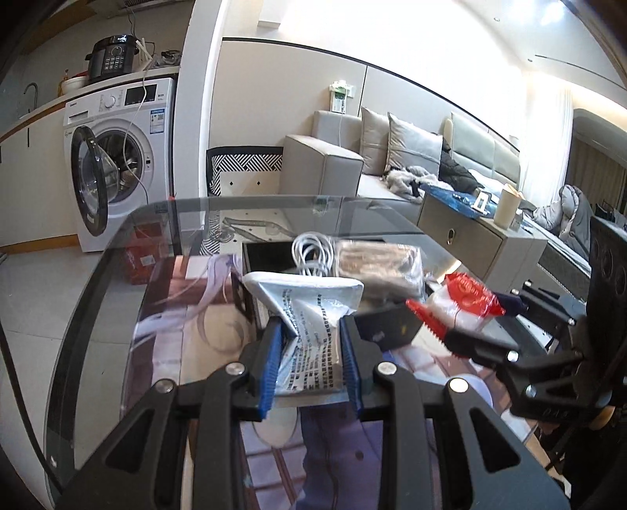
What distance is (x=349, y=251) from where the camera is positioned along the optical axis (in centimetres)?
25.4

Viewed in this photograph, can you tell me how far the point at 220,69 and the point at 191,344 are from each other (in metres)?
1.627

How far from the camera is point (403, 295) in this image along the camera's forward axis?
0.215 metres

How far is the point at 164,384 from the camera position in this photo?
0.065 meters

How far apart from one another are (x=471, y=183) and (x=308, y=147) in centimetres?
120.6

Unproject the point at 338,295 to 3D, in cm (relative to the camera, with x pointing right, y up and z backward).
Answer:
(1.6, -2.1, -14.3)

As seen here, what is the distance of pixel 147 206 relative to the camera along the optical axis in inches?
18.76

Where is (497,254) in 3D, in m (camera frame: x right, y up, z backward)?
(0.618, 0.023, -0.626)

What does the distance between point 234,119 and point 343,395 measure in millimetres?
1660

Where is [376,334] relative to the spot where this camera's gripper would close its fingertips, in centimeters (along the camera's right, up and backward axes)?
(6.1, -3.4, -8.2)

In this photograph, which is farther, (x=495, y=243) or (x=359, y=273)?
(x=495, y=243)

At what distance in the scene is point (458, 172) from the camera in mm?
1468

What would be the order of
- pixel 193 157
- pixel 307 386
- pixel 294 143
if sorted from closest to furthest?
pixel 307 386, pixel 193 157, pixel 294 143

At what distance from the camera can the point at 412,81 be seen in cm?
143.7

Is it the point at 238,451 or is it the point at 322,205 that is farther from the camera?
the point at 322,205

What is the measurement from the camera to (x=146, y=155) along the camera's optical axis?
2.665 ft

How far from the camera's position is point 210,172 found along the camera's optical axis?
1.385 metres

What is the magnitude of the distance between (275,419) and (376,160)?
5.164ft

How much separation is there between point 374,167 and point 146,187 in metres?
1.345

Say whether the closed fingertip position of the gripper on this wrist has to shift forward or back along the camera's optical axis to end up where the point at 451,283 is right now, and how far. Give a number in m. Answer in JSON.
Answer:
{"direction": "forward", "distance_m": 0.034}

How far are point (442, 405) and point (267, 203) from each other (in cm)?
57.7

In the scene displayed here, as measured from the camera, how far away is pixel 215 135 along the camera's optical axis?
134.7cm

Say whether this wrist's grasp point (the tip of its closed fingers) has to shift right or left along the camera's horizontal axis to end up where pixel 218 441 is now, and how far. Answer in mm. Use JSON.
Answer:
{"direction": "left", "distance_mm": 24}

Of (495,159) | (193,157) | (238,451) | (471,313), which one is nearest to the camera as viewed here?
(238,451)

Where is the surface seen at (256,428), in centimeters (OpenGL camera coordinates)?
(-4.5, -13.6, -15.8)

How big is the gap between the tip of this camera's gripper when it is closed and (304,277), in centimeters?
2.6

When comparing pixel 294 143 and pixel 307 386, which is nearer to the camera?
pixel 307 386
